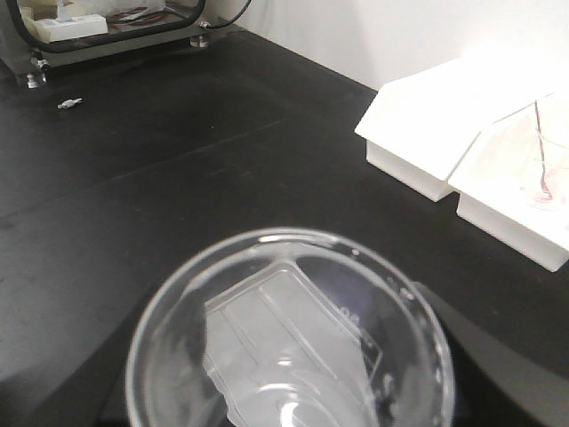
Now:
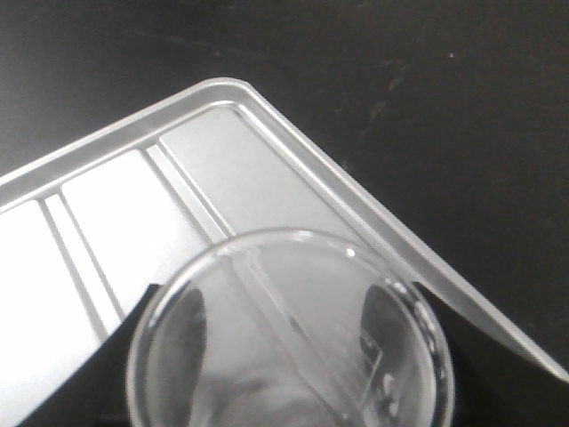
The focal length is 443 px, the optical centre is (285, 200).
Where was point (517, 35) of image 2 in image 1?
[401, 244]
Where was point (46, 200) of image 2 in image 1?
[221, 310]
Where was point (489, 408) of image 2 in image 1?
on the gripper
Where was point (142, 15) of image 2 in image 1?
[238, 224]
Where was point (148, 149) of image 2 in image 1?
[256, 290]
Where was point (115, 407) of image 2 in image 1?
on the gripper
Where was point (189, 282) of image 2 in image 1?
moved
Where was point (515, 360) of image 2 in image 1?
on the gripper
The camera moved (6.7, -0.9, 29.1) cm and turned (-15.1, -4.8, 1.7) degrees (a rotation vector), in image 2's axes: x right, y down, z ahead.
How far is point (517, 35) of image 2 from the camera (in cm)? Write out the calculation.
Match in image 1: (401, 244)
Lens distortion: small
Corrected for the turn = (401, 244) rotated by (15.1, 4.8, -1.7) degrees = (443, 122)
Shift in y = 122 − 35 = 87 px
Pixels from centre = 122 − 200 = -78 px
Depth = (focal length × move down − pixels from centre × move ahead) ÷ shift = (443 × (-0.9) − (-78) × 29.1) ÷ 87 = (-398.7 − (-2269.8)) ÷ 87 = 1871.1 ÷ 87 = 21.5 cm
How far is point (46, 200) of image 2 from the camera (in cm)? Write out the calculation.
Match in image 1: (221, 310)
Lens distortion: small
Corrected for the turn = (221, 310) rotated by (15.1, 4.8, -1.7) degrees = (262, 192)
Shift in x = 262 − 46 = 216 px
Pixels from centre = 262 − 285 = -23 px
Depth = (focal length × move right − pixels from centre × move ahead) ÷ shift = (443 × 6.7 − (-23) × 29.1) ÷ 216 = (2968.1 − (-669.3)) ÷ 216 = 3637.4 ÷ 216 = 16.8 cm
